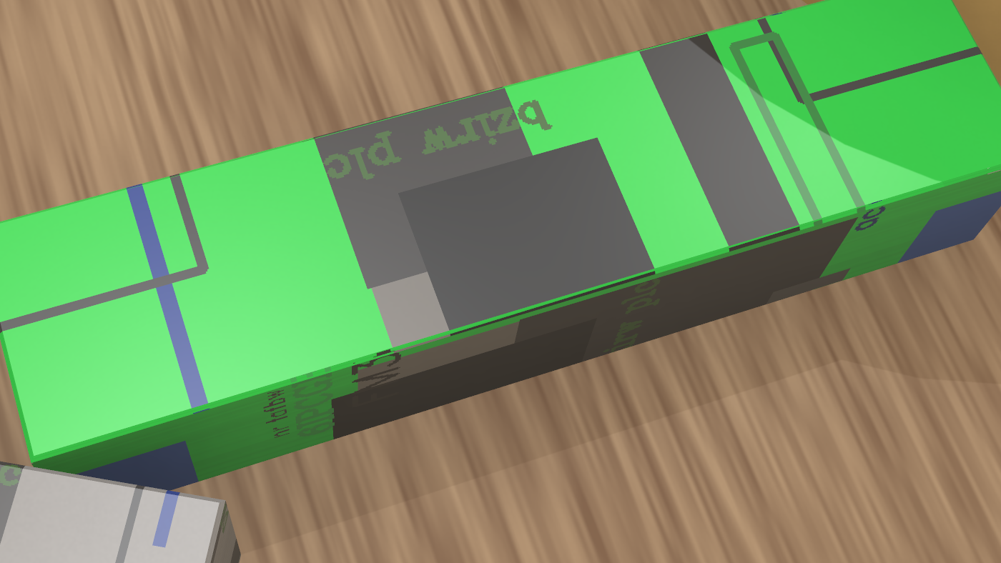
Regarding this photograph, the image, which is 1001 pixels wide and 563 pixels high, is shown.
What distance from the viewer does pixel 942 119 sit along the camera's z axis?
301mm

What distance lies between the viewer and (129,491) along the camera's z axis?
0.257m

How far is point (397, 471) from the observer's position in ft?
0.990

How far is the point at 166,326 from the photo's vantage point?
0.885 ft

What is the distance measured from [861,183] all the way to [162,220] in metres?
0.131

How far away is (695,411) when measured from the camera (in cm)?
31.2

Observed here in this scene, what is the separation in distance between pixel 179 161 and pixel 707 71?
113 millimetres

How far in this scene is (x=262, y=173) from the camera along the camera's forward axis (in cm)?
28.4

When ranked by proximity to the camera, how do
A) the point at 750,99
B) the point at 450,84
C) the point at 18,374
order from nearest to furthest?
the point at 18,374
the point at 750,99
the point at 450,84

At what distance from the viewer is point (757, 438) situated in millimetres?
311

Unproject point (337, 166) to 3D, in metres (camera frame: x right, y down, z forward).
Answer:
(-0.030, -0.021, 0.286)

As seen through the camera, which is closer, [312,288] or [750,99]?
[312,288]

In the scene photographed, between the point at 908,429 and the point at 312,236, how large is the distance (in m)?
0.128

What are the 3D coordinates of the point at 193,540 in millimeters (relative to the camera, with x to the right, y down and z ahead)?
(-51, 43, 255)

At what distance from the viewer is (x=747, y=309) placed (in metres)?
0.321

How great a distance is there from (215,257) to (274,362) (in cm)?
2.3

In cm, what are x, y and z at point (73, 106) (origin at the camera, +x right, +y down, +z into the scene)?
(-9.2, -3.8, 33.0)

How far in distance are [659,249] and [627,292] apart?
0.010m

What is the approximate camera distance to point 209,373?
0.267 meters

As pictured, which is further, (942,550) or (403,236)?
(942,550)

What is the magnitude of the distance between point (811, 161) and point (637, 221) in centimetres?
3.7

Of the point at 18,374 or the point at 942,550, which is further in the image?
the point at 942,550

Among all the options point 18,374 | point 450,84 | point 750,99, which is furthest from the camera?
point 450,84
